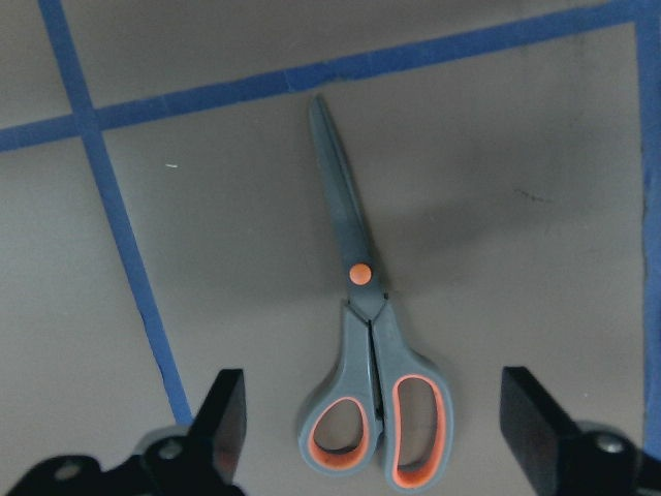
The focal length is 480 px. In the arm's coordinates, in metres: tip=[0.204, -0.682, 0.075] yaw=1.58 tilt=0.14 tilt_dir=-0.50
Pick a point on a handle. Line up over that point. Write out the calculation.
Handle: pixel (352, 379)
Going straight down, the gripper lands at: (369, 335)
Error right in the image ≈ -0.008 m
Error up in the image ≈ -0.023 m
Image right, in the arm's axes = (cos(yaw), sin(yaw)) = (cos(1.58), sin(1.58)) = (-0.009, 1.000)
Image up, in the arm's axes = (-sin(yaw), cos(yaw)) = (-1.000, -0.009)
Move = error right × image right + error up × image up = -0.008 × (-0.009, 1.000) + (-0.023) × (-1.000, -0.009) = (0.023, -0.008) m
New position = tip + move = (0.204, -0.682) + (0.023, -0.008) = (0.227, -0.690) m
Length of the move = √(0.023² + (-0.008)²) = 0.024 m
Lined up before the move (within 0.02 m)? 0.024 ≥ 0.02, so no
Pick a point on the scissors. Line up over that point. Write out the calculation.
Scissors: pixel (375, 355)
Going straight down, the gripper lands at: (369, 335)
Error right in the image ≈ 0.003 m
Error up in the image ≈ -0.013 m
Image right, in the arm's axes = (cos(yaw), sin(yaw)) = (cos(1.58), sin(1.58)) = (-0.009, 1.000)
Image up, in the arm's axes = (-sin(yaw), cos(yaw)) = (-1.000, -0.009)
Move = error right × image right + error up × image up = 0.003 × (-0.009, 1.000) + (-0.013) × (-1.000, -0.009) = (0.013, 0.003) m
New position = tip + move = (0.204, -0.682) + (0.013, 0.003) = (0.217, -0.679) m
Length of the move = √(0.013² + 0.003²) = 0.013 m
Lined up before the move (within 0.02 m)? 0.013 < 0.02, so yes
